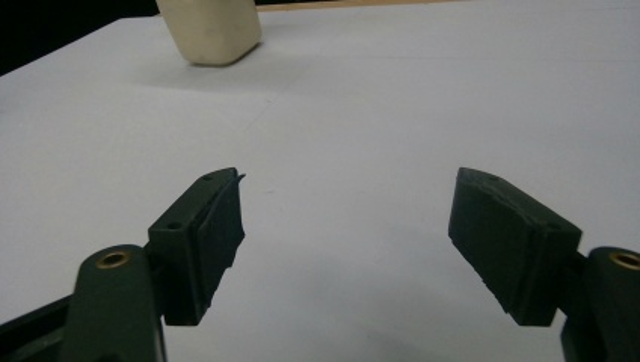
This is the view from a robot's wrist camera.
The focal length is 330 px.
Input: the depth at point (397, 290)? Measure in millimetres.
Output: 143 mm
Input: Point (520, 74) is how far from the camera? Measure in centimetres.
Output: 24.5 cm
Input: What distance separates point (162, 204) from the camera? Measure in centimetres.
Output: 21.3 cm
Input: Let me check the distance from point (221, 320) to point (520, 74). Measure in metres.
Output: 0.261 m
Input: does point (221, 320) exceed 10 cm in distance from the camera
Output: Yes
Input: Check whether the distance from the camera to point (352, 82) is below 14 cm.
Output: No
